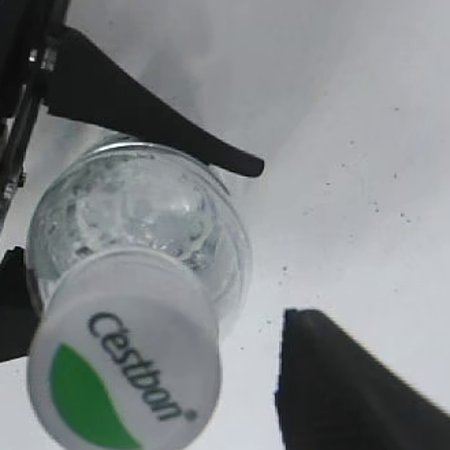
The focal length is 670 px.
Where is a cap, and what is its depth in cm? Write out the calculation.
Position in the image: (125, 354)
Edges: (29, 357), (218, 357)
Size in the image = 218 − 29 = 189 px
Real size ≈ 3.2 cm
Distance = focal length × real size / size in the image = 670 × 3.2 / 189 = 11.3 cm
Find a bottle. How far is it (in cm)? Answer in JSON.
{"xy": [140, 249], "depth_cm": 12.6}
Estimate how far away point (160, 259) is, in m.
0.12
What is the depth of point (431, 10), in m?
0.24
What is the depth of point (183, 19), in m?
0.26
